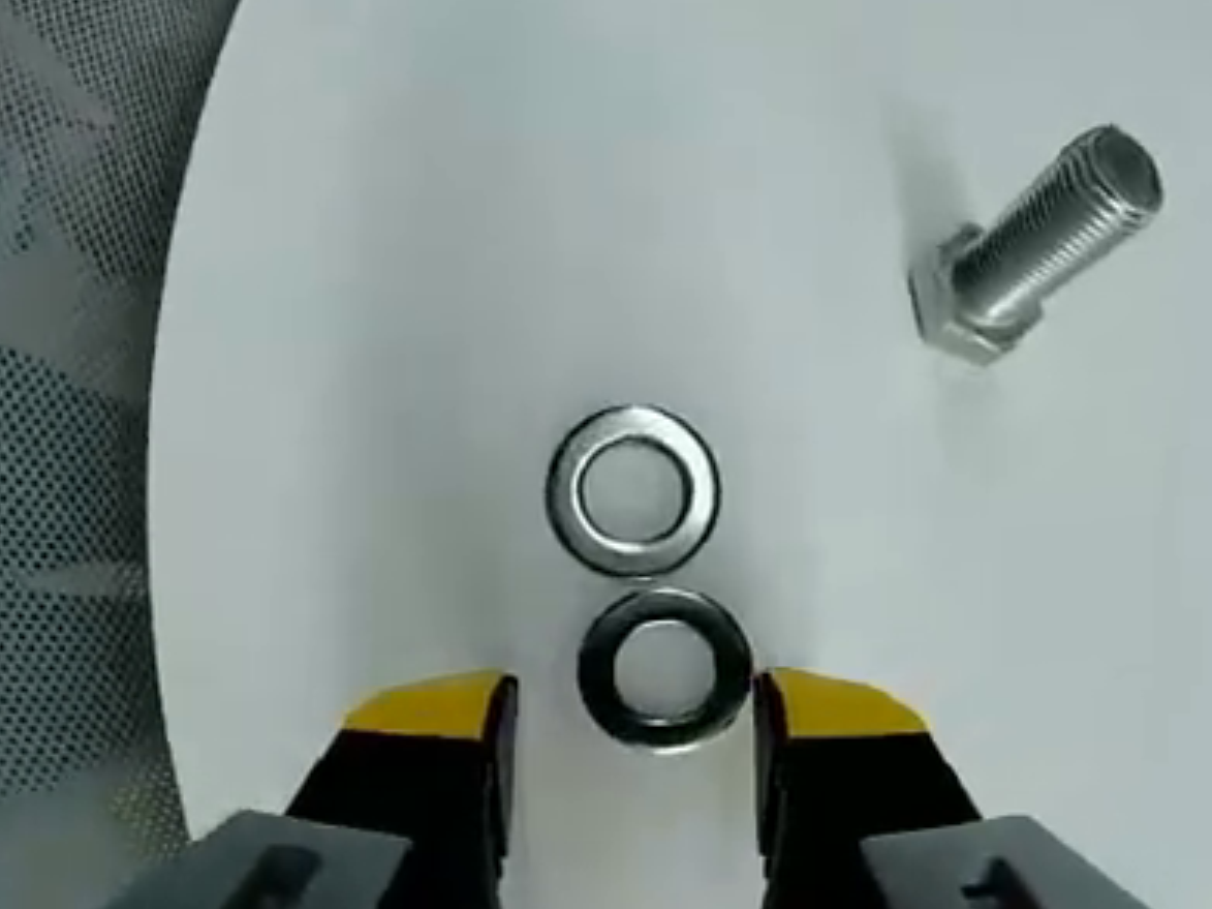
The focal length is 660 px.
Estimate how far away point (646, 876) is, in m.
0.117
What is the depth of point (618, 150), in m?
0.158
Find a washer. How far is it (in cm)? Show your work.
Pixel: (636, 423)
Edges: (547, 491), (717, 491)
Span in the image = 717 - 547 = 170 px
Real span ≈ 3.6 cm
Depth = focal length · real span / span in the image = 660 · 3.6 / 170 = 14.0 cm
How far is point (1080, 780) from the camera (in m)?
0.113
